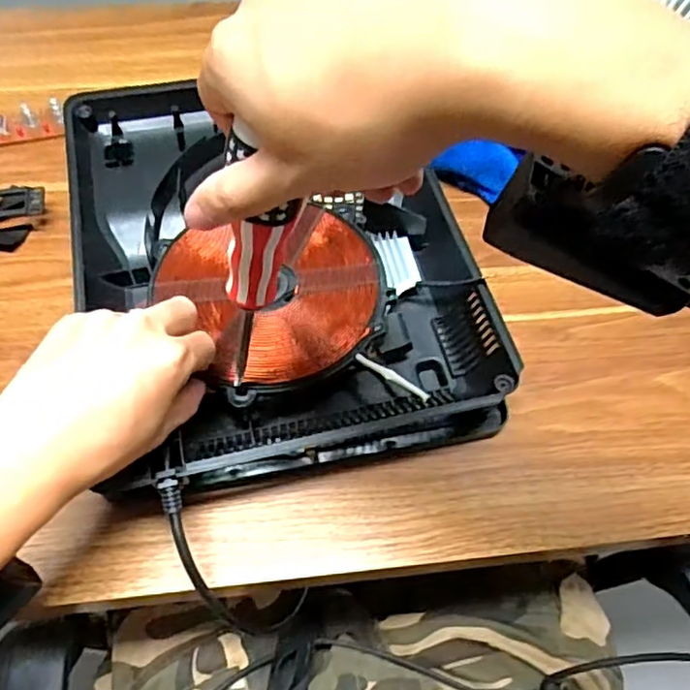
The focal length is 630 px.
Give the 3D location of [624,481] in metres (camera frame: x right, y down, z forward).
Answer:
(0.191, 0.093, 0.433)

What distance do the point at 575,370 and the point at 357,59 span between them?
35.6 cm

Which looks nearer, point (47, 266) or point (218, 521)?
point (218, 521)

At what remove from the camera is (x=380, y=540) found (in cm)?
40.4

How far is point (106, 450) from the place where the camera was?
30.5 centimetres

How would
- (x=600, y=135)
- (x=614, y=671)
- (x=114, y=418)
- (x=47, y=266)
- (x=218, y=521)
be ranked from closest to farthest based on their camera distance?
(x=600, y=135) < (x=114, y=418) < (x=218, y=521) < (x=47, y=266) < (x=614, y=671)

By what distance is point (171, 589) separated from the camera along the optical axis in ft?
1.262

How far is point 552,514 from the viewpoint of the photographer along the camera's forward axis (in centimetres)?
41.7

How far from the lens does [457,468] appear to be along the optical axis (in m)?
0.428

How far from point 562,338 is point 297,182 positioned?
13.20 inches

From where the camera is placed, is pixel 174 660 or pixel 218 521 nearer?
pixel 218 521

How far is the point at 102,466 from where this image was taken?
30.7 cm

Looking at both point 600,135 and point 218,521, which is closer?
point 600,135

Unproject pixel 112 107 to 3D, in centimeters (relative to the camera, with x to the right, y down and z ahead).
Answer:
(-19.4, -19.9, 53.0)

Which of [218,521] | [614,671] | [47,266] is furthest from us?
[614,671]

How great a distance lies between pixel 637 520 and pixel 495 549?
0.098m

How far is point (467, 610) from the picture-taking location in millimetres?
550

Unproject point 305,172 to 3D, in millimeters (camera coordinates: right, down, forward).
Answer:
(-13, -57, 209)

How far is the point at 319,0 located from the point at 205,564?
325mm

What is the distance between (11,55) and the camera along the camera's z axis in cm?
63.6

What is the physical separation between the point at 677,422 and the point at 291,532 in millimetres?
289

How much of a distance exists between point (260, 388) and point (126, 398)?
104 millimetres

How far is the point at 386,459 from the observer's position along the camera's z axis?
433 millimetres
